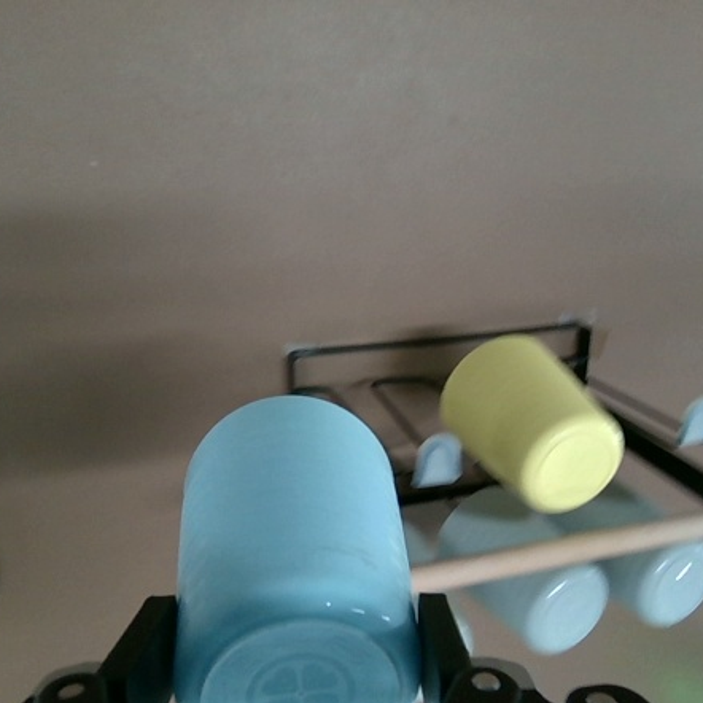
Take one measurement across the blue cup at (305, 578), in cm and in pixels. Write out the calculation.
Physical size ≈ 5.6 cm
Opposite edges: (178, 578), (409, 578)
Apparent size = 409 − 178 = 231 px
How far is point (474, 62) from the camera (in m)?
0.39
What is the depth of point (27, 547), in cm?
41.8
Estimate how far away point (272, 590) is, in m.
0.13
